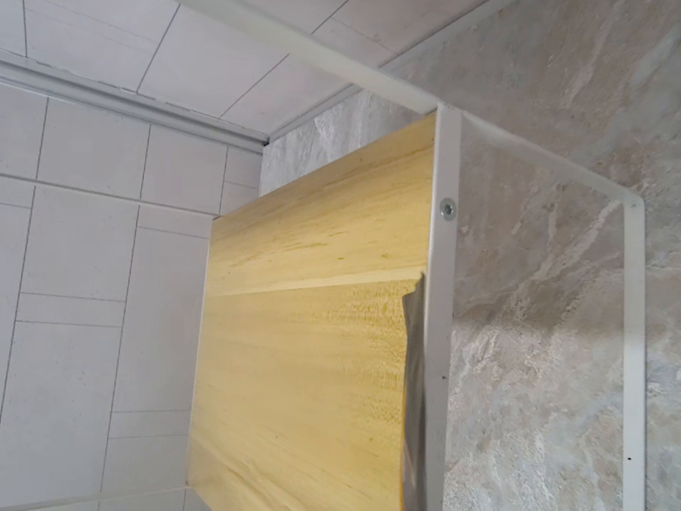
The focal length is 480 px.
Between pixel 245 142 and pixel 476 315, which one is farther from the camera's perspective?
pixel 245 142

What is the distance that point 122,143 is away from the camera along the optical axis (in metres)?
0.829

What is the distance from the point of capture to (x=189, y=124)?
2.813 ft

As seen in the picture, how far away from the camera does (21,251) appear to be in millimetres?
774

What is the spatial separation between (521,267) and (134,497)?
2.478 ft

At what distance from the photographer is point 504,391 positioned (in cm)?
33.5

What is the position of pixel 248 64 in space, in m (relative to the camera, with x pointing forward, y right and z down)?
(0.652, -0.113, -0.230)

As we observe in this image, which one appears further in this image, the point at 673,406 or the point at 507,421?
the point at 507,421

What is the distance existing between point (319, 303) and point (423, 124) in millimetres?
101

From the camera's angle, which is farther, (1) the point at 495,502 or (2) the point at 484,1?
(2) the point at 484,1

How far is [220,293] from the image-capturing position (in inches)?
15.40

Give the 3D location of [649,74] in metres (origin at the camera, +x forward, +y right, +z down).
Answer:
(0.268, 0.188, -0.102)

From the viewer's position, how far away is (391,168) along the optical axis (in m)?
0.202

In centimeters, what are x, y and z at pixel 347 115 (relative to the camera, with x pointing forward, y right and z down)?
(61.4, 1.2, -16.3)

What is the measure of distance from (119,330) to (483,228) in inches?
25.66

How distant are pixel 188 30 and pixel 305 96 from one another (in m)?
0.171

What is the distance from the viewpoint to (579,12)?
0.318m

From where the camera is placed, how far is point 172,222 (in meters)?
0.859

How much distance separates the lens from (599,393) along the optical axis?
0.886 feet

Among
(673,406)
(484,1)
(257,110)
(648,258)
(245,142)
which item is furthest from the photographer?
(245,142)

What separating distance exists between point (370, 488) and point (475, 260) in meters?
0.232

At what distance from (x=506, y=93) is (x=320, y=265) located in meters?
0.228

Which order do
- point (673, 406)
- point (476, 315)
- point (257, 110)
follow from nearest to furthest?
point (673, 406)
point (476, 315)
point (257, 110)
